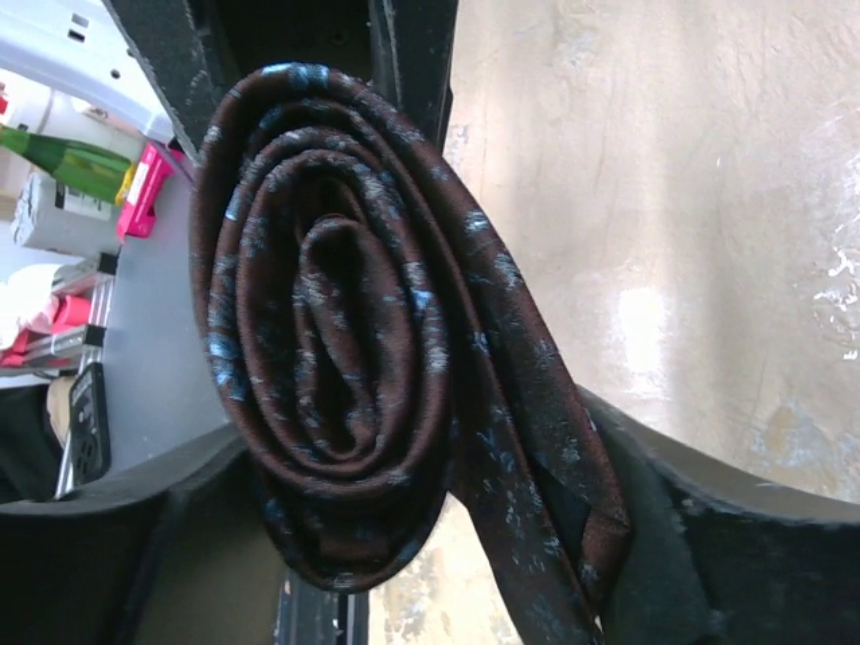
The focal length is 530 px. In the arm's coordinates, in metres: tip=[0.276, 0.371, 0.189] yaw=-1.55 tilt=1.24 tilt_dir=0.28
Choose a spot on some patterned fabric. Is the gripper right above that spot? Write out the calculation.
Patterned fabric: pixel (390, 370)
Going straight down, the gripper lands at: (435, 394)
Gap right in the image ≈ 0.028 m (measured parallel to the ground, though from here the point appears left of the landing spot)
Gap up in the image ≈ -0.006 m (measured parallel to the ground, though from here the point appears above the landing spot)
Image right, in the arm's axes = (cos(yaw), sin(yaw)) = (cos(-1.55), sin(-1.55)) = (0.021, -1.000)
Image up, in the arm's axes = (-sin(yaw), cos(yaw)) = (1.000, 0.021)
Move = gap right * image right + gap up * image up = 0.028 * (0.021, -1.000) + (-0.006) * (1.000, 0.021) = (-0.005, -0.028) m
Target = tip + move = (0.276, 0.371) + (-0.005, -0.028) = (0.271, 0.343) m
Distance to move = sqrt((-0.005)^2 + (-0.028)^2) = 0.028 m
Lined up (within 0.02 m)? 0.028 >= 0.02, so no
